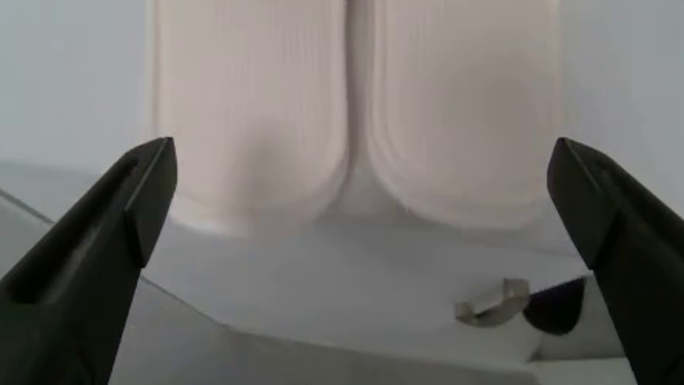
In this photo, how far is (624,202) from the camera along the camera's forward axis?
10.0 cm

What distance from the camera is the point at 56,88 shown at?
202mm

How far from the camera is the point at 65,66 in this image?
0.204m

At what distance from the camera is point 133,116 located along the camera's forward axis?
0.195 meters

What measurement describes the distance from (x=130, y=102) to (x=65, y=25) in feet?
0.165

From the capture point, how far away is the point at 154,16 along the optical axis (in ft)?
0.680

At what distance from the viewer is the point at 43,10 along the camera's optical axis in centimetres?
21.2

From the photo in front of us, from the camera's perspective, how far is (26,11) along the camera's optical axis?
21.3 cm

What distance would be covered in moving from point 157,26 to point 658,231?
0.192 m

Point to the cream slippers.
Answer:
(458, 73)

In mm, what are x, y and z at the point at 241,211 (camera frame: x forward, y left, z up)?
(175, 35, -7)

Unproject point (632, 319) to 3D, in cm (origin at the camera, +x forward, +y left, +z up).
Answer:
(9.4, -5.4, -2.4)

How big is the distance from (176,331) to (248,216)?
0.667 m

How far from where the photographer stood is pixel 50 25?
21.0 centimetres
